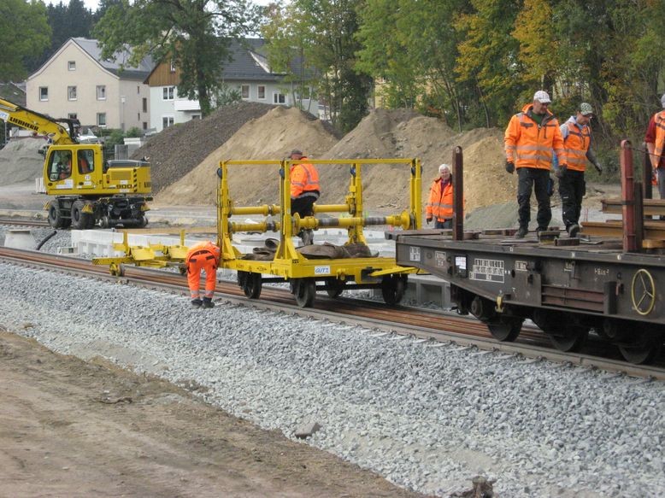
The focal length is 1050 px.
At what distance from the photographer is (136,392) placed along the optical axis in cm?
1075

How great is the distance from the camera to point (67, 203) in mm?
31812

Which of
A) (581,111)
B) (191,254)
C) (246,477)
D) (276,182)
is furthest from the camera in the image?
(276,182)

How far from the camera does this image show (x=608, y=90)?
107 feet

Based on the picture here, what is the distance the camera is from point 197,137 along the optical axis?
5369 cm

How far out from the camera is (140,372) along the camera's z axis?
12148 mm

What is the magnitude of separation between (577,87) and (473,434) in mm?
27064

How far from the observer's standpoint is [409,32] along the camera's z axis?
4284 cm

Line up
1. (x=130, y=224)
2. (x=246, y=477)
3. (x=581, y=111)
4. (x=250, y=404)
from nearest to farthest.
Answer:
(x=246, y=477), (x=250, y=404), (x=581, y=111), (x=130, y=224)

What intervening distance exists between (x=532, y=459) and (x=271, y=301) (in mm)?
7391

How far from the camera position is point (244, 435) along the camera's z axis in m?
9.04

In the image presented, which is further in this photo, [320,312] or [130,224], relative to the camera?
[130,224]

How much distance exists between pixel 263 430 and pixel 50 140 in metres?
26.2

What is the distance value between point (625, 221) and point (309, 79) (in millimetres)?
51170

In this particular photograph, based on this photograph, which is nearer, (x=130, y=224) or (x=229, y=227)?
(x=229, y=227)

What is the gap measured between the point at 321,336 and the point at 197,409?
6.97ft

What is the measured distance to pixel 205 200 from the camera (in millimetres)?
46062

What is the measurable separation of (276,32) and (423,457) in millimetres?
50834

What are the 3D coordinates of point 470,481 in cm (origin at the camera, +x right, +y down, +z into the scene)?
(98, 165, 747)

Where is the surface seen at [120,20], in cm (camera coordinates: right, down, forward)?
(-1131, -1215, 5616)

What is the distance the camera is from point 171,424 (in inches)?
366

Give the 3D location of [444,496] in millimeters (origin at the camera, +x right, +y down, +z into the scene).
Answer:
(780, 1719, 7316)

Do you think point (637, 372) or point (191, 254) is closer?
point (637, 372)
